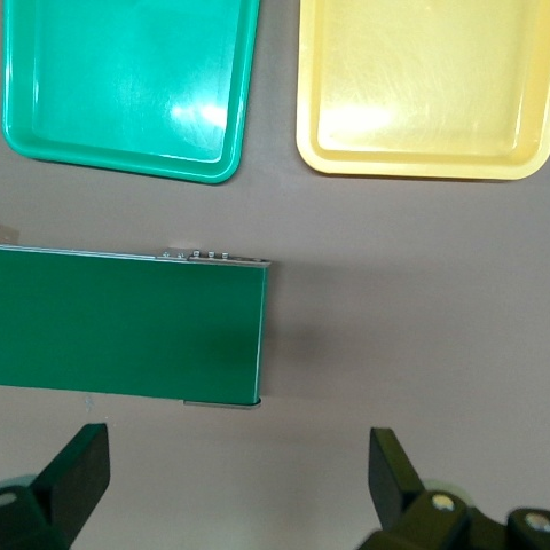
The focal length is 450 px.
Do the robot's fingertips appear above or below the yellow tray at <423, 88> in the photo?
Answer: below
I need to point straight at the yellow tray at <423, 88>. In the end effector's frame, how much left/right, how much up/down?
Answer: 17.4 cm right / 22.3 cm up
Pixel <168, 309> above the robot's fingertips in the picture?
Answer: yes
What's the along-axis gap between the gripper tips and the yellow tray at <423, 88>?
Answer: 33.0 cm
